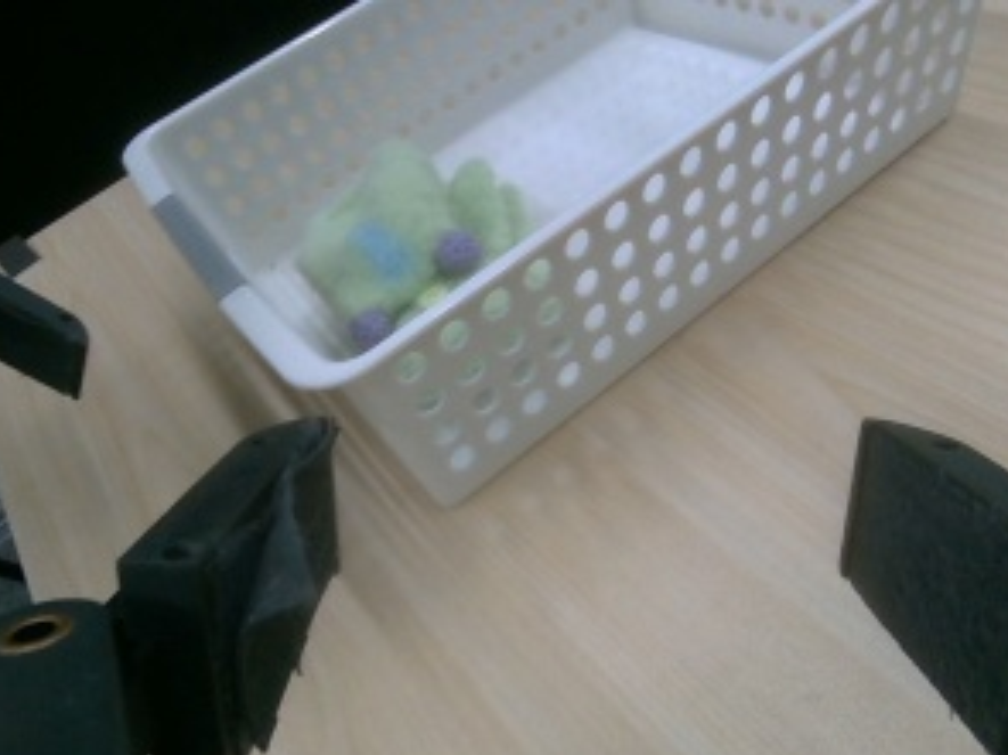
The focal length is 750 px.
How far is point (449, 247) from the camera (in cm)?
26.6
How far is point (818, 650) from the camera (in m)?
0.195
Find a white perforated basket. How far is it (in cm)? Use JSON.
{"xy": [674, 162], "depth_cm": 21.6}
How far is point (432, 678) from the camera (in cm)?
21.9
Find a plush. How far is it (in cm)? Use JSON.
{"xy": [408, 234], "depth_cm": 26.6}
